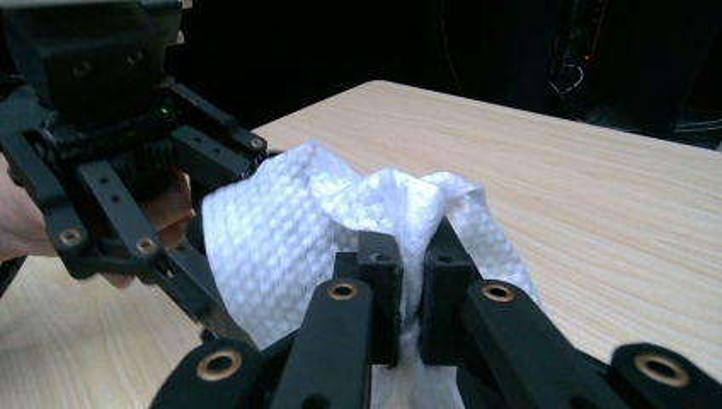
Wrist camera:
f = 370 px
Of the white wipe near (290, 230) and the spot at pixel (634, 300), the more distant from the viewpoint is the spot at pixel (634, 300).
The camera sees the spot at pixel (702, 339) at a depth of 21.7 centimeters.
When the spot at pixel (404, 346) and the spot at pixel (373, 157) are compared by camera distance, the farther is the spot at pixel (373, 157).
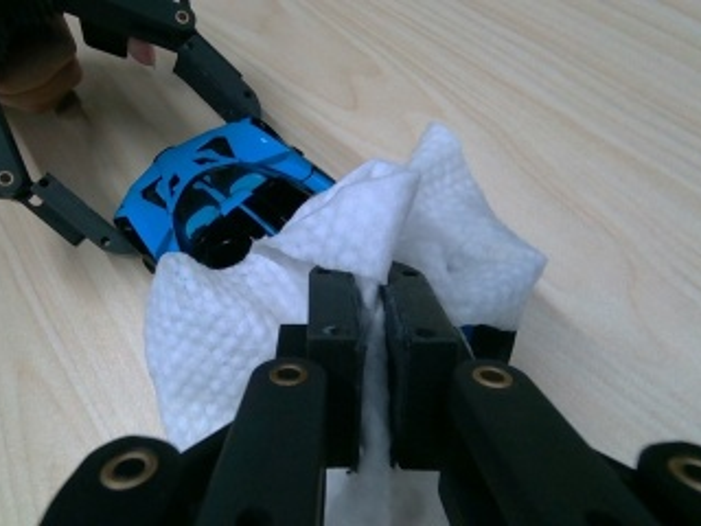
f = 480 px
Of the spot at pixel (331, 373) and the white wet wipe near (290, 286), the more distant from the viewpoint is the white wet wipe near (290, 286).
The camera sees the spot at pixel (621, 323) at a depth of 15.0 centimeters.
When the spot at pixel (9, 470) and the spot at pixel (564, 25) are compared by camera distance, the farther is the spot at pixel (564, 25).
